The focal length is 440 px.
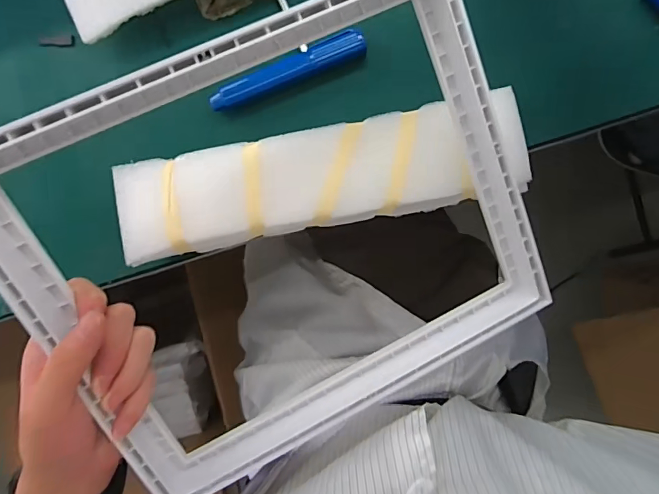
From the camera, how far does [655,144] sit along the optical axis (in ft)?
2.320

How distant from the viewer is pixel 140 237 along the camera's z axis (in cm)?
35.2

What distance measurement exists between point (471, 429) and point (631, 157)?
84.6cm

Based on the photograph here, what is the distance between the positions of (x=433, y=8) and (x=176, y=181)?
9.07 inches

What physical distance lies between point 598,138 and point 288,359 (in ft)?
2.826

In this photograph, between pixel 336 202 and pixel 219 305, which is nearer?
pixel 336 202

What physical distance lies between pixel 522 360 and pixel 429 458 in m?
0.248

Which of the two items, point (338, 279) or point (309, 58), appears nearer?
point (309, 58)

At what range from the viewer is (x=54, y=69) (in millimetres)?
391

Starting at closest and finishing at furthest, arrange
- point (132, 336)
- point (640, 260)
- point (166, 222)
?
point (132, 336) → point (166, 222) → point (640, 260)

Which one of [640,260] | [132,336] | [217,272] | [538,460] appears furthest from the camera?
[640,260]

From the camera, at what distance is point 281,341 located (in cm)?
52.7

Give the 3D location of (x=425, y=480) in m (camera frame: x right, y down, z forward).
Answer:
(0.059, 0.141, 0.282)

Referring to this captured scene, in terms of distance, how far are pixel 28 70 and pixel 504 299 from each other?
0.463 metres

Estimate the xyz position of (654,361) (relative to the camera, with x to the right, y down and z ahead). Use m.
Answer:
(0.574, 0.198, 0.774)

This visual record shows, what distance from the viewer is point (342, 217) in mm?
358

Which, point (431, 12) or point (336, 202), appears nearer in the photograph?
point (431, 12)

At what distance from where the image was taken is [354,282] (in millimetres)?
514

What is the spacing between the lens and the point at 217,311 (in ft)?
2.628

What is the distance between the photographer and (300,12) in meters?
0.250

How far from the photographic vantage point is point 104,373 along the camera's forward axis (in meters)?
0.292

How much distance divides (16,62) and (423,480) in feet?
1.559

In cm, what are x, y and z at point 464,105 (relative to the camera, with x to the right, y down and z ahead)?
(9.8, -10.3, 30.4)
